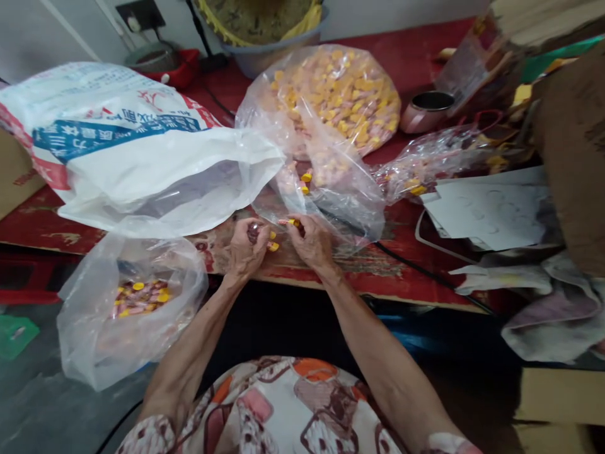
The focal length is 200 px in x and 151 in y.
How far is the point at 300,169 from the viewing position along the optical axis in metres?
0.517

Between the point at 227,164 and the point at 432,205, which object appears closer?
the point at 432,205

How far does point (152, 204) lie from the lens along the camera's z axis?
1.386ft

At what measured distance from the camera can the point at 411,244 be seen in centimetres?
41.9

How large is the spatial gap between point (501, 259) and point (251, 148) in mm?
507

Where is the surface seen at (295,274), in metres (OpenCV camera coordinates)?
(-0.016, 0.122, 0.387)

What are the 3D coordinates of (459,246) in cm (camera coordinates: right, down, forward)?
(26.7, 4.7, 41.7)

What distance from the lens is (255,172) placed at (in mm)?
422

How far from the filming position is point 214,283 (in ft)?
1.279

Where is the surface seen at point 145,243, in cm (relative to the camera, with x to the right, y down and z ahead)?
(-31.2, 4.3, 33.2)

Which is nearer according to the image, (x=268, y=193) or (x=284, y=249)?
(x=284, y=249)

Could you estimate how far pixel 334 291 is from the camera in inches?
13.46

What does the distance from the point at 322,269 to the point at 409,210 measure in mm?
245

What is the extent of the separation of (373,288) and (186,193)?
19.77 inches

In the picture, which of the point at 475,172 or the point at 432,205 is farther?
the point at 475,172

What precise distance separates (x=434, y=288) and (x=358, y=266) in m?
0.123

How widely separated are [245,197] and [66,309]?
455 mm

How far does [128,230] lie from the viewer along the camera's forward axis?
0.323m

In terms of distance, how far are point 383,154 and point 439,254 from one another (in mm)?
323

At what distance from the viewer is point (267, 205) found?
0.455m

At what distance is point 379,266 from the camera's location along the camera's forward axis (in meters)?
0.400
